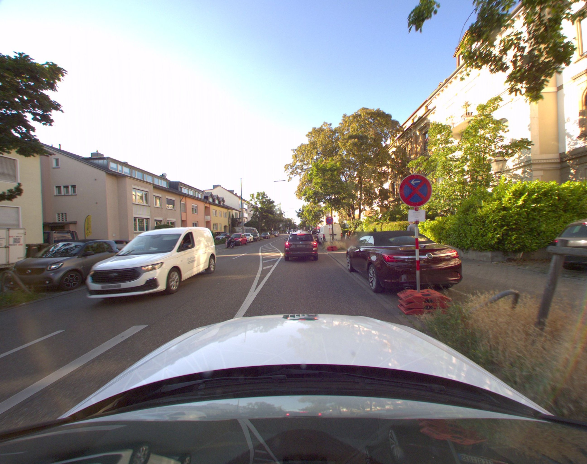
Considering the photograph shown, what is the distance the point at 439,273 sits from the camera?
4458mm

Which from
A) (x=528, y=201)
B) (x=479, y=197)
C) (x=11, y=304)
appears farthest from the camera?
(x=479, y=197)

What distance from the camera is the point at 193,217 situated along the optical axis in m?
38.3

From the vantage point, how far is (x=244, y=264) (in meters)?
10.1

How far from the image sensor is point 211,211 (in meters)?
46.6

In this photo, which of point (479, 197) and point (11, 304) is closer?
point (11, 304)

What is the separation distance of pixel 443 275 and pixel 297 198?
75.8 feet

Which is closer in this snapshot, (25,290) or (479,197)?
(25,290)

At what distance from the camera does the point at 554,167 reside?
12017 mm

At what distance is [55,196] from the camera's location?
2136 cm

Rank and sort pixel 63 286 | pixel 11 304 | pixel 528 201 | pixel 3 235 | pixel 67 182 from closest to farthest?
1. pixel 11 304
2. pixel 63 286
3. pixel 528 201
4. pixel 3 235
5. pixel 67 182

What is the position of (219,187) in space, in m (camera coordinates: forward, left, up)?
(68.06, 24.28, 13.30)

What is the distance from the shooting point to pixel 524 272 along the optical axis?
6248 mm

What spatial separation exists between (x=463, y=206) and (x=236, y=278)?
915cm

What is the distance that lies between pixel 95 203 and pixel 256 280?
2376cm

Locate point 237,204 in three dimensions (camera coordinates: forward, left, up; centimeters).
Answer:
(6806, 1873, 815)

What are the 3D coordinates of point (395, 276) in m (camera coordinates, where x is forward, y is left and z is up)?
(4.44, -1.99, -0.91)

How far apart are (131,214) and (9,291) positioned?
2020 centimetres

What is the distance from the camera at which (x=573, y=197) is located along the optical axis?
23.9ft

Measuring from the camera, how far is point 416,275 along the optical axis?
4205mm

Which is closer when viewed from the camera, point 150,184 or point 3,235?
point 3,235

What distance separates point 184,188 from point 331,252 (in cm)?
3220

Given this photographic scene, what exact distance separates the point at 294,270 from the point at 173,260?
419cm
